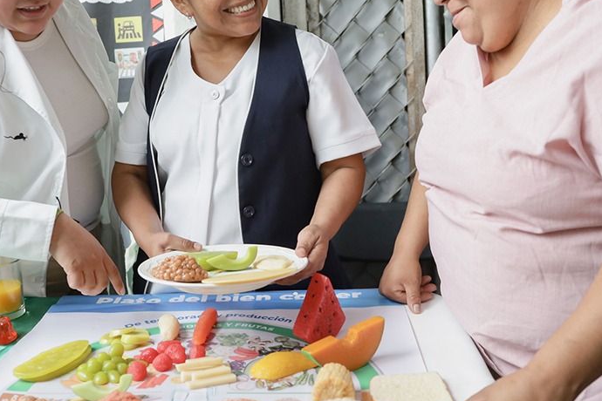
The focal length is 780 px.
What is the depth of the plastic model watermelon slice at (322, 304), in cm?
145.2
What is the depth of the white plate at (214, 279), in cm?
151.2
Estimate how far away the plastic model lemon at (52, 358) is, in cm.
135.4
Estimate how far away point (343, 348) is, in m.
1.327
